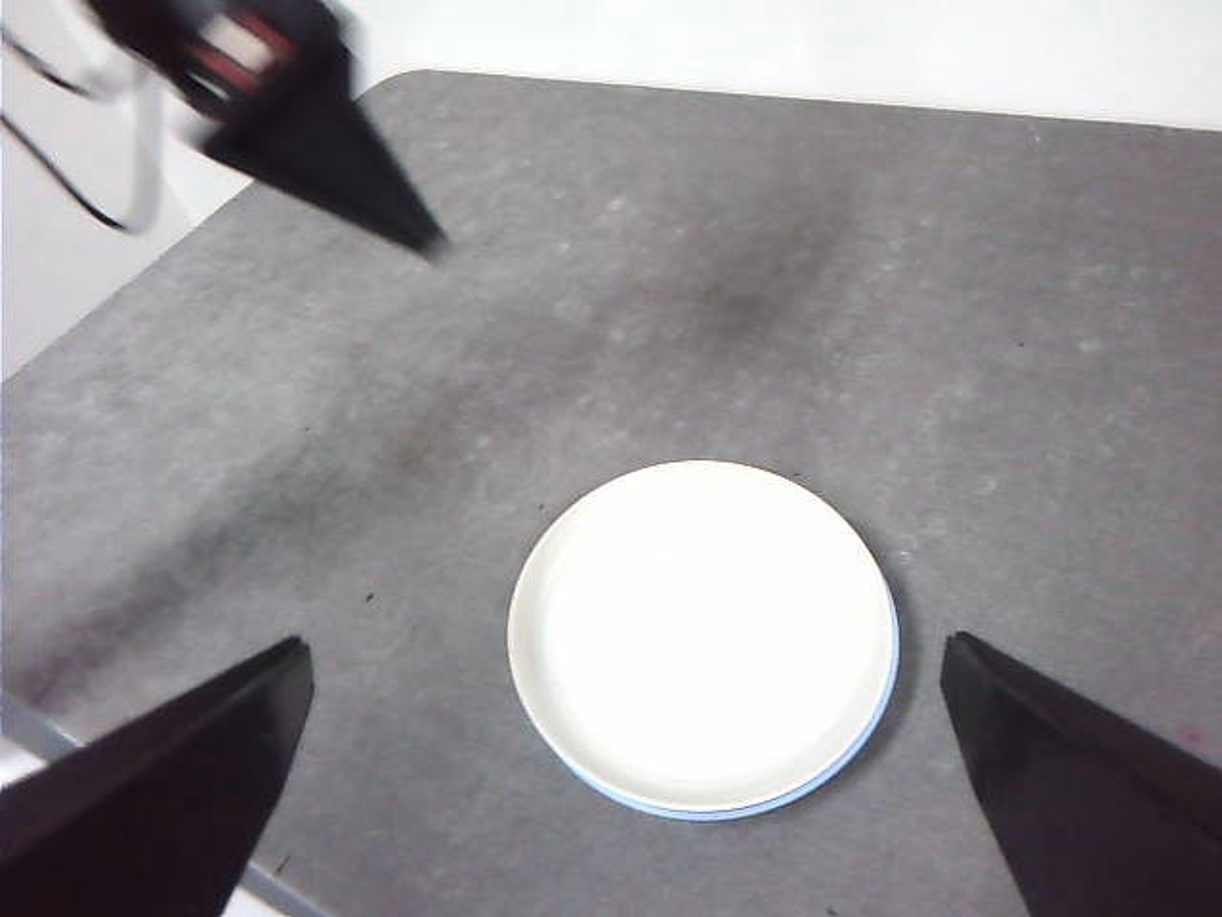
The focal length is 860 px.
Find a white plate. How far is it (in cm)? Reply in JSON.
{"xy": [705, 633], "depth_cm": 47.8}
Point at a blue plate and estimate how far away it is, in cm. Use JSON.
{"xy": [850, 755], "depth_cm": 40.6}
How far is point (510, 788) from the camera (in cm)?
44.9
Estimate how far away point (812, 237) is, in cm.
69.4
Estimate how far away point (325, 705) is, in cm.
49.9
